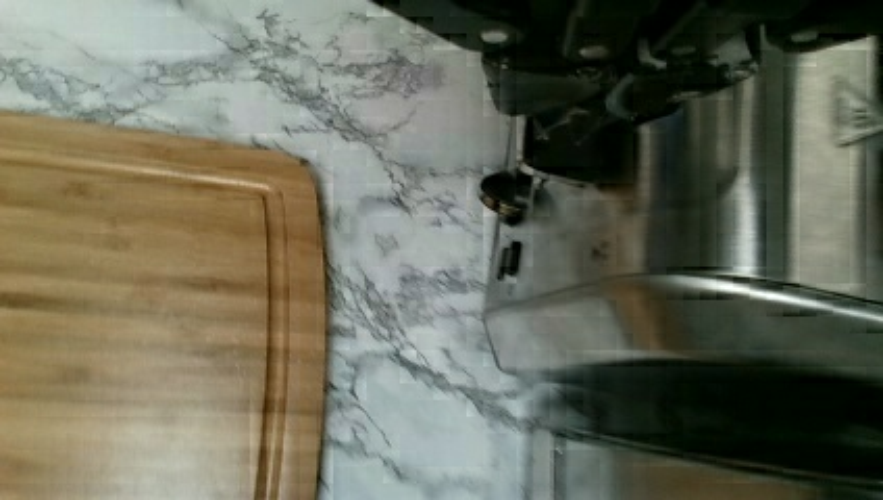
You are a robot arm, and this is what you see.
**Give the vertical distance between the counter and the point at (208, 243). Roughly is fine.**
18mm

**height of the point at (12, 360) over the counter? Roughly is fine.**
21mm

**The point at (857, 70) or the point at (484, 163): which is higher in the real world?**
the point at (857, 70)

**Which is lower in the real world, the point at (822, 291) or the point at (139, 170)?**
the point at (139, 170)

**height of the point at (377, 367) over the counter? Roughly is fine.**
0mm

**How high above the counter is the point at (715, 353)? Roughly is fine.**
167mm

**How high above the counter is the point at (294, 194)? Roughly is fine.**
19mm

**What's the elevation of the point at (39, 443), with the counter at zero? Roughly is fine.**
21mm

